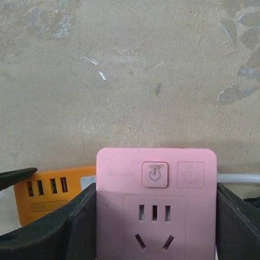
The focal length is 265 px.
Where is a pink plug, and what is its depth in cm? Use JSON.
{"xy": [155, 230], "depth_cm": 12.2}
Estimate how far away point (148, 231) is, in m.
0.122
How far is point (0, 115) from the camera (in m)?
0.256
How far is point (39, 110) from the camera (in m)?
0.249
